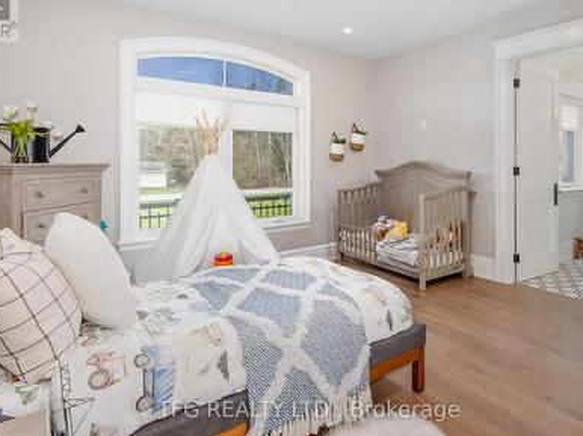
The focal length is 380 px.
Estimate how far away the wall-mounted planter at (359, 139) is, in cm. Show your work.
Endpoints: (358, 126), (353, 151)
Physical size ≈ 31.9 cm
Size in pixels = √((358 − 353)² + (151 − 126)²) = 25 px
Depth = focal length × physical size / size in pixels = 380 × 31.9 / 25 = 484.9 cm
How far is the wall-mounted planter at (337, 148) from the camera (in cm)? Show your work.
Endpoints: (336, 132), (333, 161)
Physical size ≈ 35.3 cm
Size in pixels = √((336 − 333)² + (161 − 132)²) = 29 px
Depth = focal length × physical size / size in pixels = 380 × 35.3 / 29 = 462.6 cm
